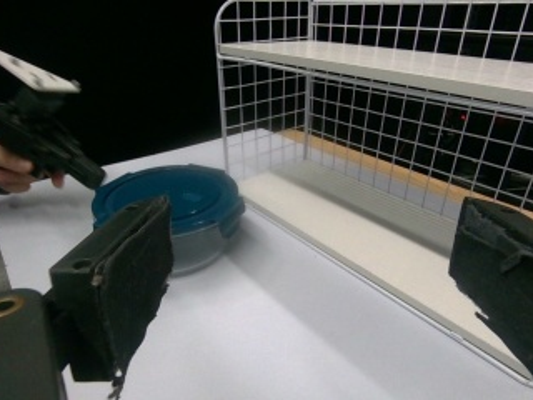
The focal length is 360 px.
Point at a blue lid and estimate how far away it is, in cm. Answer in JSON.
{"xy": [199, 187], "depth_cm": 40.2}
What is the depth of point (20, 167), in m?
0.41
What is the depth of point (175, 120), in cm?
108.5
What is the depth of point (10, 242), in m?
0.41
